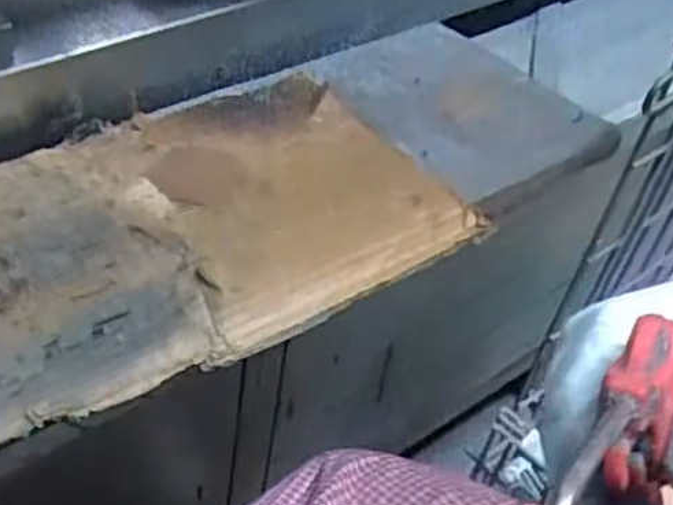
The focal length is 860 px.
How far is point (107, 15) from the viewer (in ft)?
1.991

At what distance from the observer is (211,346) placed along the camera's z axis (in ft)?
1.528

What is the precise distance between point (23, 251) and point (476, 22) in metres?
0.527

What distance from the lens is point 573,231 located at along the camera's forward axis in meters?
1.096

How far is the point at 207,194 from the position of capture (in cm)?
54.5

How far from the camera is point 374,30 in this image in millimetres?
733

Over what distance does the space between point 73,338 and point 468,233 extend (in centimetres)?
24.5

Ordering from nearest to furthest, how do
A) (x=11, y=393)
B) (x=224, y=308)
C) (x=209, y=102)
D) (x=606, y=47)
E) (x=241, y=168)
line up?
(x=11, y=393) → (x=224, y=308) → (x=241, y=168) → (x=209, y=102) → (x=606, y=47)

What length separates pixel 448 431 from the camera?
1.313 metres

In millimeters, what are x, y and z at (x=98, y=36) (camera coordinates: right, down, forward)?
(-167, -152, 586)

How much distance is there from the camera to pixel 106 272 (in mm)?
488

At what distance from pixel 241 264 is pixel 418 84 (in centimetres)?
25.1

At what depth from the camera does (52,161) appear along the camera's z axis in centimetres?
55.5

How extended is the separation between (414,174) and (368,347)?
0.431m

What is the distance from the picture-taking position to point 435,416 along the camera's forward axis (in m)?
1.206

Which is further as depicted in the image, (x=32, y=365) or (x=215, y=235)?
(x=215, y=235)

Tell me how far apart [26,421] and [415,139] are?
33.3cm

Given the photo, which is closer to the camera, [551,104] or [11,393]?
[11,393]

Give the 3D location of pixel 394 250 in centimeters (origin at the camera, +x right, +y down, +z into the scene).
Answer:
(3.4, -0.2, 52.8)

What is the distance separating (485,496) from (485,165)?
0.221 m

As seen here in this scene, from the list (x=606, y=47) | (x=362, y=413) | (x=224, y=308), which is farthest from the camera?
(x=362, y=413)

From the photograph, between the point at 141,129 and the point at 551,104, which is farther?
the point at 551,104

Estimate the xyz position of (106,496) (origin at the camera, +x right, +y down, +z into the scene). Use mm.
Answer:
(-228, 241, 848)
